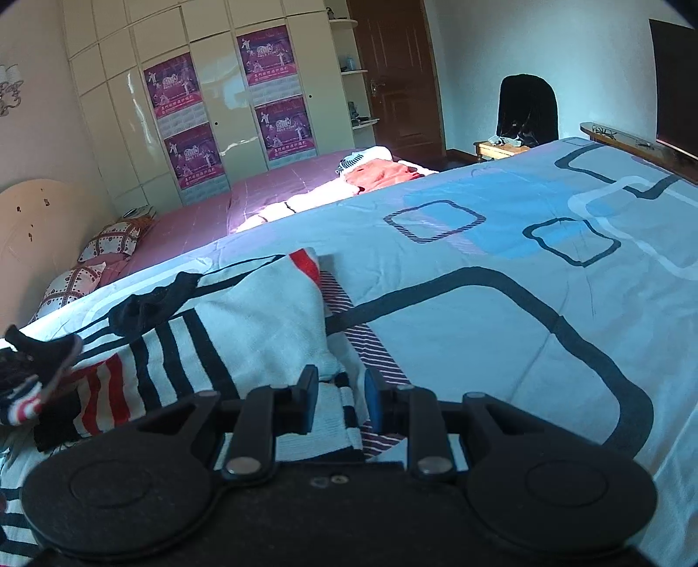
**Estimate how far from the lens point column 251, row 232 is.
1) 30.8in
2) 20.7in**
2

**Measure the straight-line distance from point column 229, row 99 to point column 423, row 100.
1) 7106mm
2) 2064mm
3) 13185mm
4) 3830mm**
2

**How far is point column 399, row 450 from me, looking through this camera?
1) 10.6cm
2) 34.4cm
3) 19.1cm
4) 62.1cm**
3

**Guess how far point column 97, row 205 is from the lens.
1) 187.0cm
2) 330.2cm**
1

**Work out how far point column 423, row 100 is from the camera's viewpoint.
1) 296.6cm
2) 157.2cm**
1

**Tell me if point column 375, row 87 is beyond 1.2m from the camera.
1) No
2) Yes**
2

